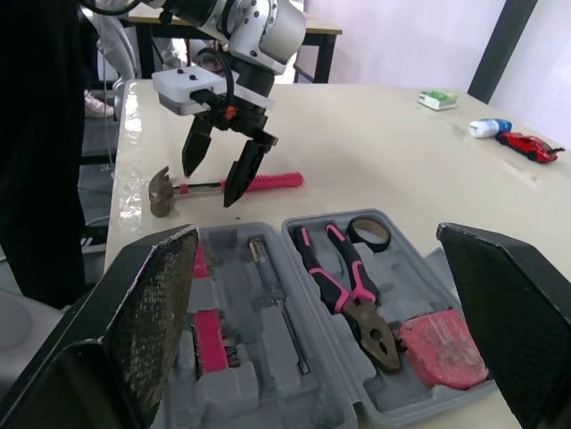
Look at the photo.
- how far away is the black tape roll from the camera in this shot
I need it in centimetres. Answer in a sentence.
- The scene depth at the black tape roll is 36.0 centimetres.
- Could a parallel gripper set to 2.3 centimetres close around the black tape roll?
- nope
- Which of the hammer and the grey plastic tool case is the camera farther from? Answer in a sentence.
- Between the hammer and the grey plastic tool case, the more distant from the lens is the hammer.
